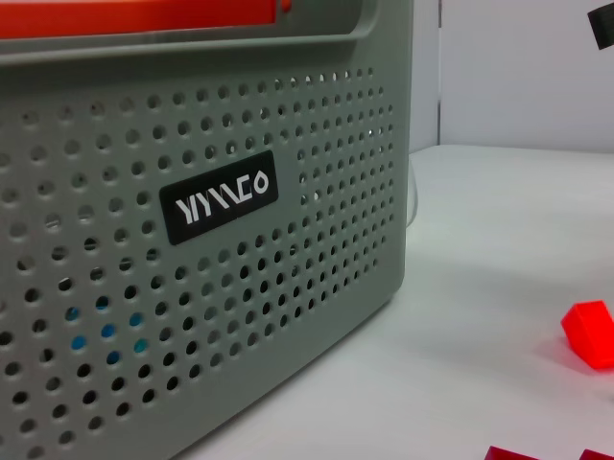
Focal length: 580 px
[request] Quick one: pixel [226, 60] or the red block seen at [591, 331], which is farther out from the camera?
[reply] It would be the red block seen at [591, 331].
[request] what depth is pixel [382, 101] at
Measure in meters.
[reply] Roughly 0.306 m.
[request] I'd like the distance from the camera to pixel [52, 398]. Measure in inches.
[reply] The camera is 7.3 in from pixel [52, 398].
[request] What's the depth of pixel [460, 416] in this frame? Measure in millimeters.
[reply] It's roughly 256 mm from the lens.
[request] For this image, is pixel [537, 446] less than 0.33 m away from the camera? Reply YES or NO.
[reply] YES
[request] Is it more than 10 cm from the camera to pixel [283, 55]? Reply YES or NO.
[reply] YES
